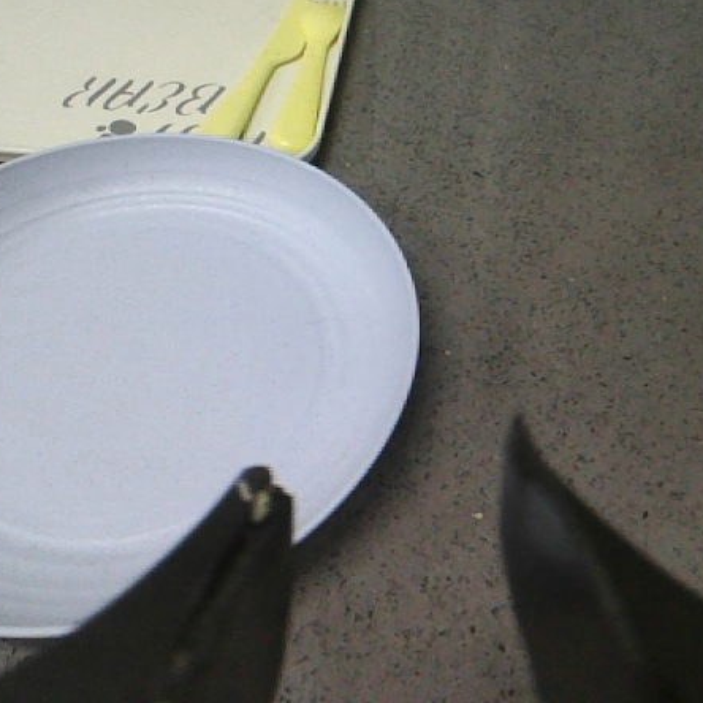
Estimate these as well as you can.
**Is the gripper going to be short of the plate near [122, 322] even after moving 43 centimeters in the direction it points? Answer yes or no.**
no

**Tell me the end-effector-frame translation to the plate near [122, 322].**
11.0 centimeters left, 5.0 centimeters down and 20.3 centimeters forward

